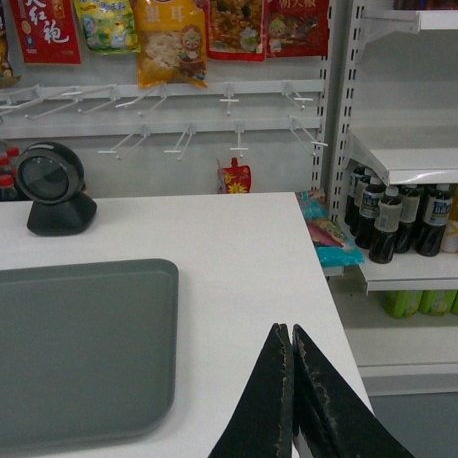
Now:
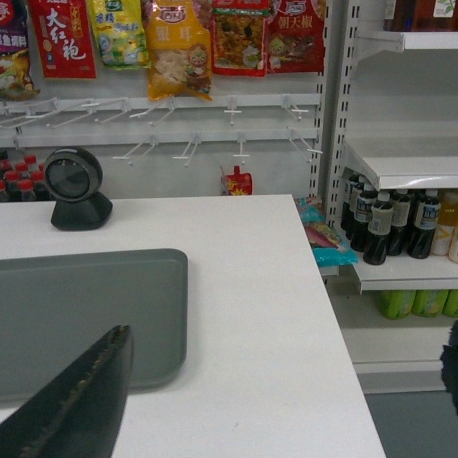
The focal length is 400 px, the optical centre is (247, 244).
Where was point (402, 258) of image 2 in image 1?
[410, 256]
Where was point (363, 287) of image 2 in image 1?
[369, 288]
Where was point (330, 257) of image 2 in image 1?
[335, 257]
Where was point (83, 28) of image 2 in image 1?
[65, 8]
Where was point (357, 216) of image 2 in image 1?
[363, 211]
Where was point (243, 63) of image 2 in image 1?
[240, 46]
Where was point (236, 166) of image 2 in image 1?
[234, 158]
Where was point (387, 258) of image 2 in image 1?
[394, 256]
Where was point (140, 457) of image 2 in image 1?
out of view
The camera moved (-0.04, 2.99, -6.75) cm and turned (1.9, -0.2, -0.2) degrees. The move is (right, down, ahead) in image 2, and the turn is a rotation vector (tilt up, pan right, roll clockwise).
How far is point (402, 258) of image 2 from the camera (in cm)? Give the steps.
Same point in image 1: (410, 256)
Lens distortion: small
Without the rotation = (410, 256) rotated by (-1.9, 0.2, 0.2) degrees = (412, 270)
Parallax in y = 270 - 258 = 12 px
Pixels from centre = 270 - 244 = 26 px
Depth = (focal length × move down - pixels from centre × move ahead) / parallax = (400 × 2.99 - 26 × (-6.75)) / 12 = (1196 - (-175.5)) / 12 = 1371.5 / 12 = 114.3 cm
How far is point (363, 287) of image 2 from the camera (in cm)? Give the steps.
Same point in image 1: (369, 288)
Lens distortion: small
Without the rotation = (369, 288) rotated by (-1.9, 0.2, 0.2) degrees = (371, 302)
Parallax in y = 302 - 287 = 15 px
Pixels from centre = 302 - 244 = 58 px
Depth = (focal length × move down - pixels from centre × move ahead) / parallax = (400 × 2.99 - 58 × (-6.75)) / 15 = (1196 - (-391.5)) / 15 = 1587.5 / 15 = 105.8 cm
